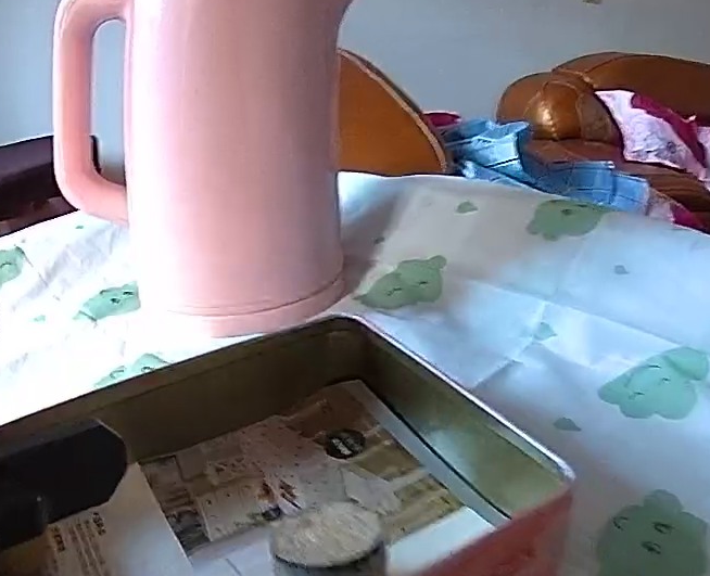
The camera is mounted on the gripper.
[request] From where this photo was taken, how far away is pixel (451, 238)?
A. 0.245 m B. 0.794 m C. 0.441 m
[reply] C. 0.441 m
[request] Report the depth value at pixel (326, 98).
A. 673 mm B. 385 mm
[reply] B. 385 mm
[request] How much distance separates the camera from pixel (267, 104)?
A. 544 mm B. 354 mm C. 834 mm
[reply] B. 354 mm
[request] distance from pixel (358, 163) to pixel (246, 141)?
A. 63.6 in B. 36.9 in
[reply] B. 36.9 in
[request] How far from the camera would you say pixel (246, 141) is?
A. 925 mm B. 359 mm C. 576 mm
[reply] B. 359 mm
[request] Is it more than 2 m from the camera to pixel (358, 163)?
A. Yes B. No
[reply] B. No
